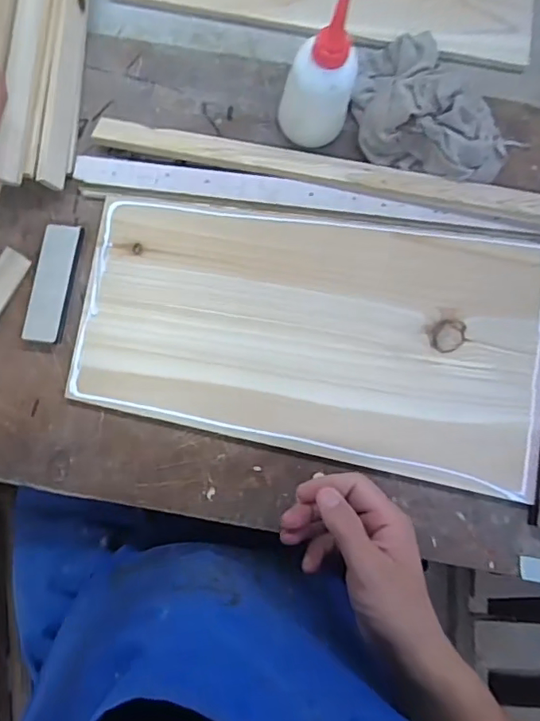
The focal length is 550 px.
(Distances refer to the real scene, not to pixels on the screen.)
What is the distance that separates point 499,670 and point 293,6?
46.51 inches

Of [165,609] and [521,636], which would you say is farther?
[521,636]

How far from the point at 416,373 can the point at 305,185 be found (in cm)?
20.3

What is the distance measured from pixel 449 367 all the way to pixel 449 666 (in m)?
0.241

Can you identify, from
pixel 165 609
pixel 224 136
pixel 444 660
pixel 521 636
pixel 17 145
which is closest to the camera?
pixel 165 609

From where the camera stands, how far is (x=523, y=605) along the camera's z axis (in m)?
1.109

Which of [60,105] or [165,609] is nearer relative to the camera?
[165,609]

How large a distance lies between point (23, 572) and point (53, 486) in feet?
0.473

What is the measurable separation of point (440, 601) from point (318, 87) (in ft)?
3.393

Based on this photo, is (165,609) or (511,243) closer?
(165,609)

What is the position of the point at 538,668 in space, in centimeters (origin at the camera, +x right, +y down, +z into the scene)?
(51.3, 59.5, 111.4)

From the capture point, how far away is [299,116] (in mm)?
492

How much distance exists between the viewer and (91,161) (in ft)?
1.652

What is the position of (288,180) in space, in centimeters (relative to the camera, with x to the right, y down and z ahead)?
(1.6, -17.1, 52.3)

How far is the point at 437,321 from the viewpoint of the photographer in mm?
528

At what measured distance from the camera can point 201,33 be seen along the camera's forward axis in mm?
562

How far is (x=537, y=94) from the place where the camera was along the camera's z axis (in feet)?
1.857

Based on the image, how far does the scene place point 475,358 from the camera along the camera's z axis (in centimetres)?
51.4

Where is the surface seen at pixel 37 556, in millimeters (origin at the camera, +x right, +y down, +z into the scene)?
(-249, 210, 561)

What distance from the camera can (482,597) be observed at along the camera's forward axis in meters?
1.111

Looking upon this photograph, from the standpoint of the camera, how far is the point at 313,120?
0.493m

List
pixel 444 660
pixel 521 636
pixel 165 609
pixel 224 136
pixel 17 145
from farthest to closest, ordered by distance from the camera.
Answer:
pixel 521 636 → pixel 224 136 → pixel 17 145 → pixel 444 660 → pixel 165 609

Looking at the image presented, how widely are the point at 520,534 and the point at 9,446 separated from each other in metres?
0.466
